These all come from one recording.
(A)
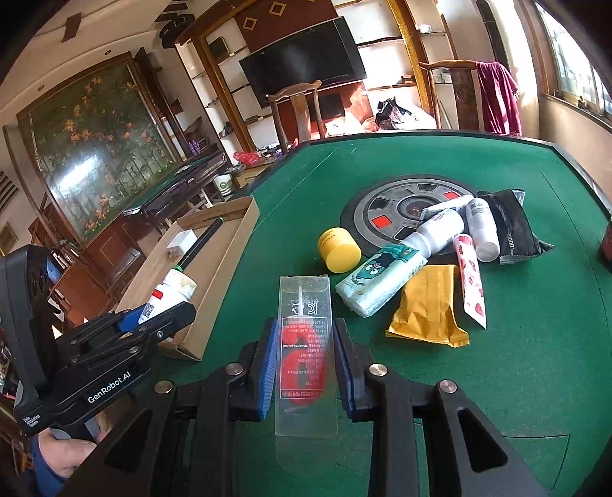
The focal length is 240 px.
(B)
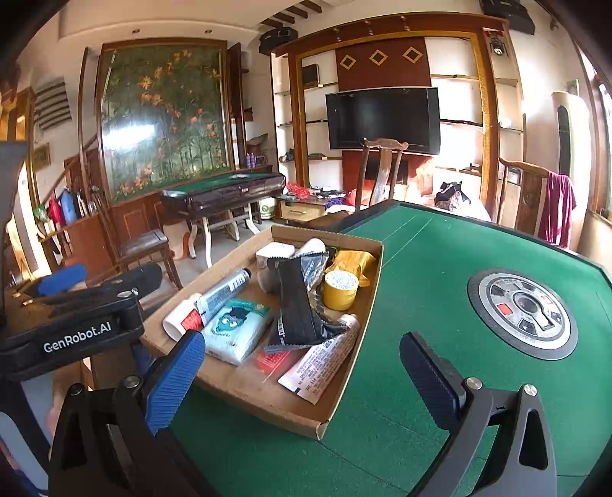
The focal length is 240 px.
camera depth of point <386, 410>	15.7 cm
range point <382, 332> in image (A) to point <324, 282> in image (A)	9.3 cm
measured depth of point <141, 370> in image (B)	18.7 cm
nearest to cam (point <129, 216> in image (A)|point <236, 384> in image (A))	point <236, 384> in image (A)
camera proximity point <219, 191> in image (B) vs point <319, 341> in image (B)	point <319, 341> in image (B)
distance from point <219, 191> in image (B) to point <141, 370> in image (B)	148.9 cm
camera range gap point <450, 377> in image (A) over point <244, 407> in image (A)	7.2 cm
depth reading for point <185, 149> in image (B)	246.1 cm
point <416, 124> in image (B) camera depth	167.1 cm
